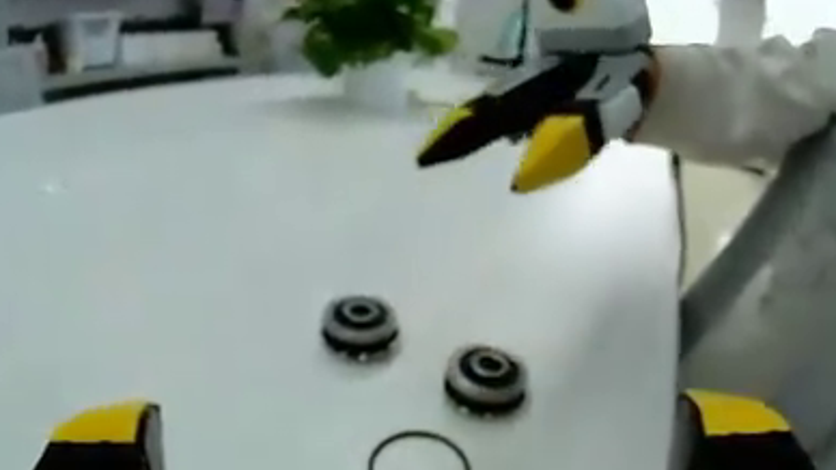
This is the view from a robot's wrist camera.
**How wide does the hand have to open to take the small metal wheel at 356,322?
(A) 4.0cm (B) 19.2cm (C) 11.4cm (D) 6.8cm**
A

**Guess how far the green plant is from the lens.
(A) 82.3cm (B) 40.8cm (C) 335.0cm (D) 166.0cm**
A

